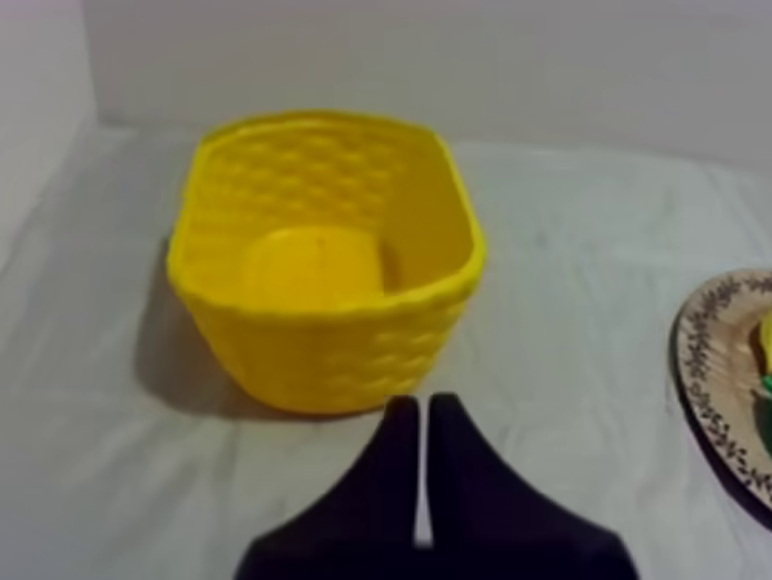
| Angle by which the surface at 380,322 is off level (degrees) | 85 |
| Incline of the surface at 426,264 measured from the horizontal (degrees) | 77 |
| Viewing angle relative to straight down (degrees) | 48 |
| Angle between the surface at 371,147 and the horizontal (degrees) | 86 |
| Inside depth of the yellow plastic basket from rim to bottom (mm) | 114 |
